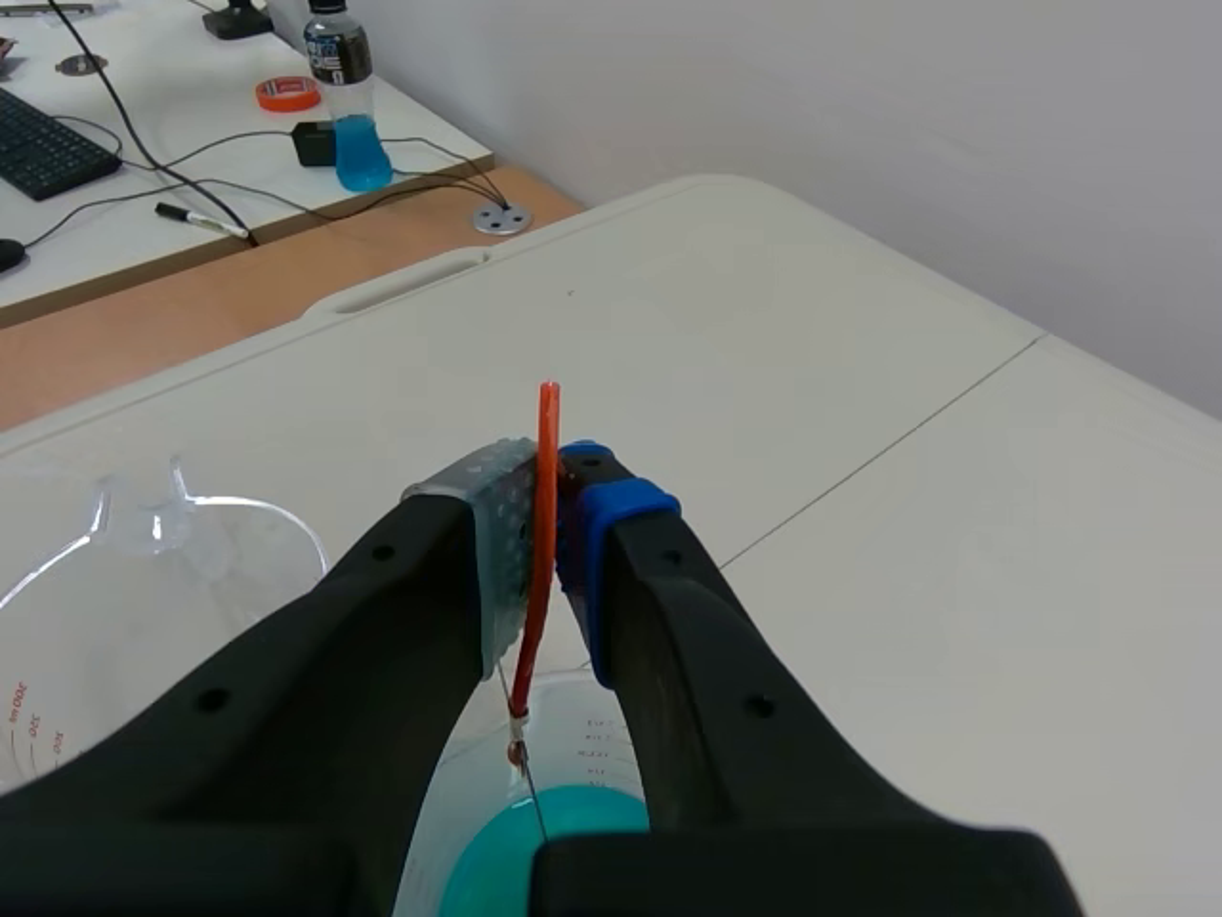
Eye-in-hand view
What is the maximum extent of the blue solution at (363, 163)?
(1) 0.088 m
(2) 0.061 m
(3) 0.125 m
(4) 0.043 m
1
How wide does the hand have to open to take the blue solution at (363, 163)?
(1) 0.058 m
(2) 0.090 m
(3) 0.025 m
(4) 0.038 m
1
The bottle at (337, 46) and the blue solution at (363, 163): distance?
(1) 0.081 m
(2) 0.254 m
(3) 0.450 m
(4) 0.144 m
4
